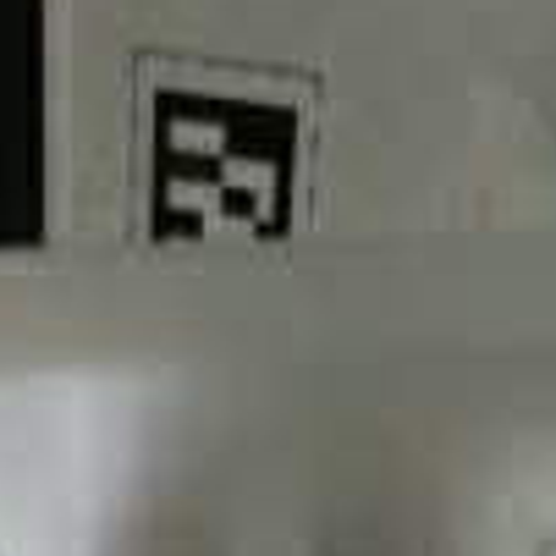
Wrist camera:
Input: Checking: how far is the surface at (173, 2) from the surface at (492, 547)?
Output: 6.1 centimetres.
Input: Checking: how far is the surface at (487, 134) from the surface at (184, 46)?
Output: 4.2 centimetres.
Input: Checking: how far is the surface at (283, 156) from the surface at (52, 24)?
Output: 3.4 centimetres.
